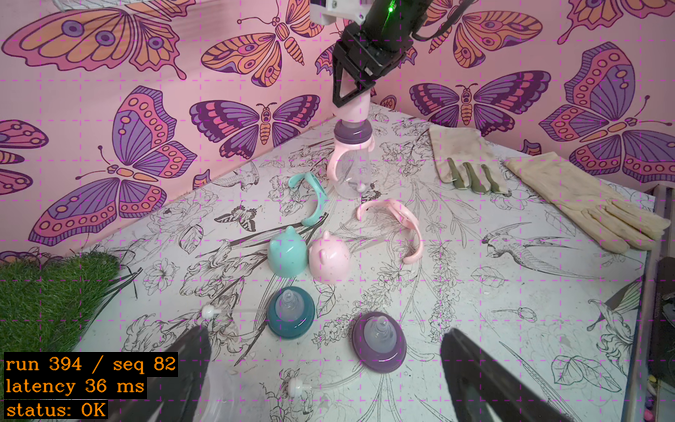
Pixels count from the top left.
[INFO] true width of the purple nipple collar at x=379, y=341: 0.062 m
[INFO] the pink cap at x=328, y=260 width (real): 0.063 m
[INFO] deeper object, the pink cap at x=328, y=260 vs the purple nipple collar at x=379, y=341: the pink cap
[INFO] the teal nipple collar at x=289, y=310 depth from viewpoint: 0.316 m
